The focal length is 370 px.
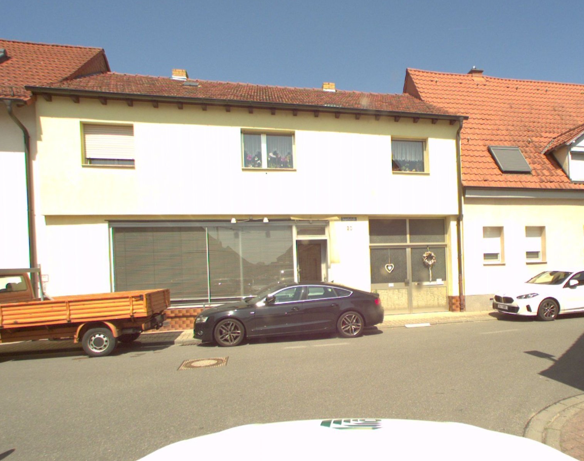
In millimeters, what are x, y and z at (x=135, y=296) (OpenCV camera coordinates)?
(-3222, 1414, 8374)

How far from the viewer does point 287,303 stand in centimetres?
866

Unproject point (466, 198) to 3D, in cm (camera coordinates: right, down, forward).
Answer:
(602, -109, 1220)

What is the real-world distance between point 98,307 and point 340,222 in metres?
6.88

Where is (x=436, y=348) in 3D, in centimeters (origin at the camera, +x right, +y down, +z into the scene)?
(282, 223, 668)

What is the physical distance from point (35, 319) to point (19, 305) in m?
0.38

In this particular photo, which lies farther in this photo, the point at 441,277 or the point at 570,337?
the point at 441,277

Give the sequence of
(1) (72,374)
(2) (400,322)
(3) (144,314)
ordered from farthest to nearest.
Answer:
(2) (400,322), (3) (144,314), (1) (72,374)

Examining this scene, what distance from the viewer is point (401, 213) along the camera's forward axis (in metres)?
12.0

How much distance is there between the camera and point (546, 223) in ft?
40.6

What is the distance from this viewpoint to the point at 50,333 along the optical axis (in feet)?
28.2

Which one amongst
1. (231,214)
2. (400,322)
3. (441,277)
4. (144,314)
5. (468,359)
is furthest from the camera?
(441,277)

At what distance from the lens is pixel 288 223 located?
11.9m

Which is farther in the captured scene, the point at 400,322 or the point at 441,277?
the point at 441,277

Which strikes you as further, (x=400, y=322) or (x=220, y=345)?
(x=400, y=322)

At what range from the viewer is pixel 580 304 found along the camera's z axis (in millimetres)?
9482

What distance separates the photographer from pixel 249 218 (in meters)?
11.8

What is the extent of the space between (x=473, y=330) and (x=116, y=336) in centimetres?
817

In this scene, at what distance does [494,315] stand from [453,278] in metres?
1.81

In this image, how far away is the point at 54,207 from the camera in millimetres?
11256

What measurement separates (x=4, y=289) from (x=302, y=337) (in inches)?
261

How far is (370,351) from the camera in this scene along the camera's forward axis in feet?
21.9

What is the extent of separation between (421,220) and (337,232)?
307 cm
